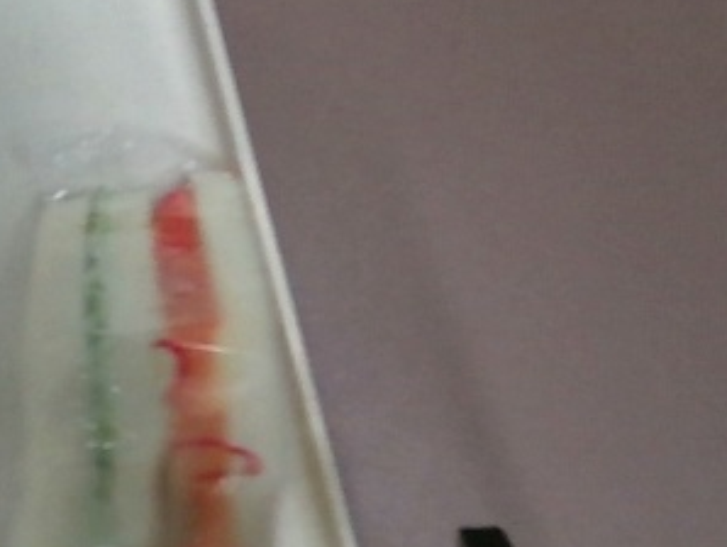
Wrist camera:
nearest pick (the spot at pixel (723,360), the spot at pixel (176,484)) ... The spot at pixel (176,484)
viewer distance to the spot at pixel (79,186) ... 224 millimetres
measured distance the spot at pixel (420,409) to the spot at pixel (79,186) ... 102 millimetres
